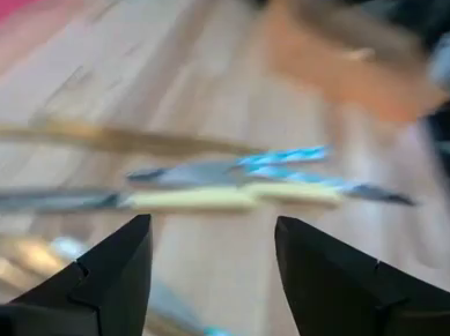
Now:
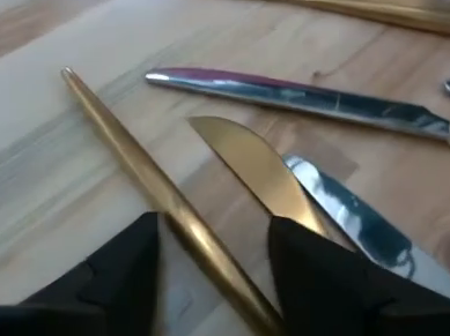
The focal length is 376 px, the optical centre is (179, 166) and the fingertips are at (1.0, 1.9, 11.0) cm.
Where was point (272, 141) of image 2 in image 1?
[46, 229]
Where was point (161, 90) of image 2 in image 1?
out of view
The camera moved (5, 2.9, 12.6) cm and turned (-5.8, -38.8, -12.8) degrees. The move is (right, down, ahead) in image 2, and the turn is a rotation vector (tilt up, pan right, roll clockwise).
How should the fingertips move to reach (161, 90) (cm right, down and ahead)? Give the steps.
Match in image 1: out of view, so can't triangulate
Estimated depth ≈ 12.0 cm
Right of the camera = (x − centre x) × depth / focal length = (161 − 179) × 12.0 / 376 = -0.6 cm
Down from the camera = (y − centre y) × depth / focal length = (90 − 166) × 12.0 / 376 = -2.4 cm
From the fingertips = (right, down, depth) − fingertips = (-0.6, -2.4, 12.0) − (1.0, 1.9, 11.0) = (-1.6, -4.3, 1.0) cm
Between the fingers? no
